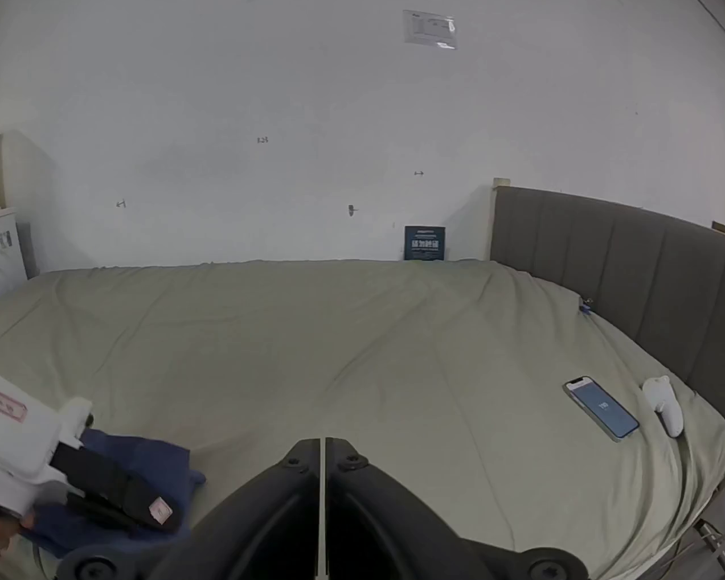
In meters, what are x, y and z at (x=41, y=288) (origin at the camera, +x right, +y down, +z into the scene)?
(-1.155, -0.025, 0.778)

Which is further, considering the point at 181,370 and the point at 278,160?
the point at 278,160

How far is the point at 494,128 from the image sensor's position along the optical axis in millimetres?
1206

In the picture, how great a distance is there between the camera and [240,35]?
3.104ft

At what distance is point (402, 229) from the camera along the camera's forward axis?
1302mm

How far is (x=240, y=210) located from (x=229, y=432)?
1007 mm

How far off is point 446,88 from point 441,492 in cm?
134.8

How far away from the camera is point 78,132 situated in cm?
92.8

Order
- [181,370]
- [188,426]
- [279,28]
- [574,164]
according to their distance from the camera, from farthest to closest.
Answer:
[574,164]
[279,28]
[181,370]
[188,426]

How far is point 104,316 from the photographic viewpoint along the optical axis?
618mm

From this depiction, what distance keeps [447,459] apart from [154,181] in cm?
135.6

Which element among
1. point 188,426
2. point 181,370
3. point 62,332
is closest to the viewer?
point 188,426

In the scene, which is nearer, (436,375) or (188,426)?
(188,426)

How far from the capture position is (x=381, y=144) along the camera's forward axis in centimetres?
118.0

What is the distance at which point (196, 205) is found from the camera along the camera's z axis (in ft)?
3.75

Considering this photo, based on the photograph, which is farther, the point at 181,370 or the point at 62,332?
the point at 62,332

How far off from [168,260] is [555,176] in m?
1.77

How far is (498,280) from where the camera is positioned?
0.94 m

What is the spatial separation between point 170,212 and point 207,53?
0.67 metres

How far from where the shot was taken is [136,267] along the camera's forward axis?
3.458 ft

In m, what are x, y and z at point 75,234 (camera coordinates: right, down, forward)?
(-1.297, -0.278, 1.069)

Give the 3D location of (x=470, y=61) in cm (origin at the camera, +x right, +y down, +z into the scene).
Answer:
(47.5, -94.9, 110.0)

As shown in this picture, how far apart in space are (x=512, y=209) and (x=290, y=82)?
943mm
